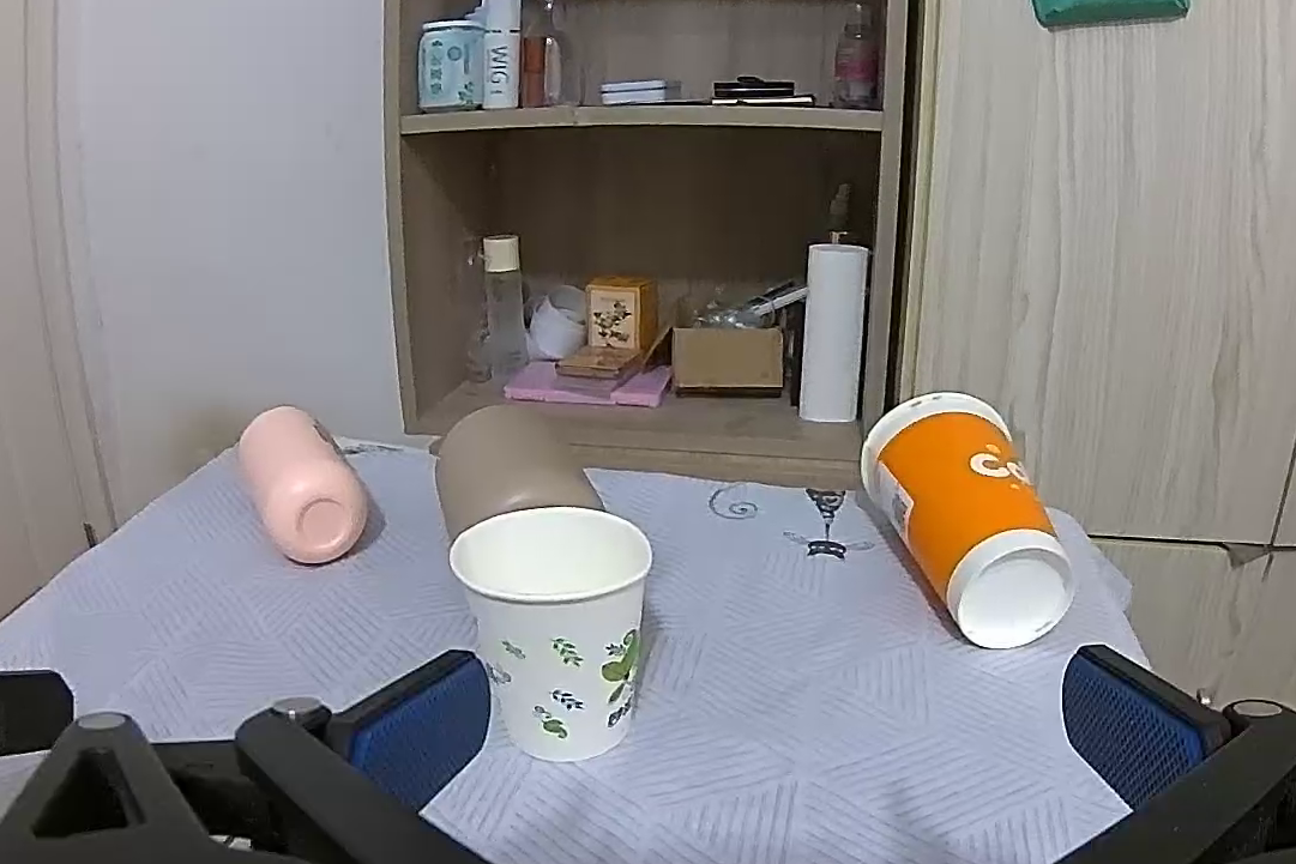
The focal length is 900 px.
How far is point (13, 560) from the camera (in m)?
1.105
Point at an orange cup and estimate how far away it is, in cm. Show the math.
Pixel: (963, 518)
Edges: (911, 559), (1031, 482)
Apparent size = √((1031 − 911)² + (559 − 482)²) = 143 px
True size ≈ 7.1 cm
Depth = focal length × true size ÷ apparent size = 900 × 7.1 ÷ 143 = 44.7 cm
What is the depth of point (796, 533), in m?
0.511
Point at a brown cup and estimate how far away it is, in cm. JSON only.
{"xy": [508, 470], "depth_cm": 40.6}
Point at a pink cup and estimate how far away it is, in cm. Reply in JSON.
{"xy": [302, 502], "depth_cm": 42.0}
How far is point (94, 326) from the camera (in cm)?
124.4
